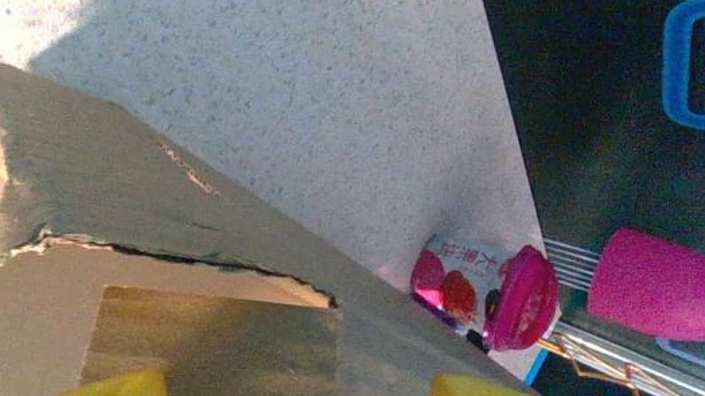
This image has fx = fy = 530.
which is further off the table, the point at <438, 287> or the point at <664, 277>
the point at <664, 277>
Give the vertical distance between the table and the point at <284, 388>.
~0.205m
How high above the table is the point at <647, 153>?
~0.129m
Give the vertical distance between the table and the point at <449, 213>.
~0.000m
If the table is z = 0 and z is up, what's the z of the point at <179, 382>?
~0.194m
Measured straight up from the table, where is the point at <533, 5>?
~0.044m
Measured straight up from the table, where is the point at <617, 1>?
~0.109m
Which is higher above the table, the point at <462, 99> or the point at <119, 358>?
the point at <119, 358>
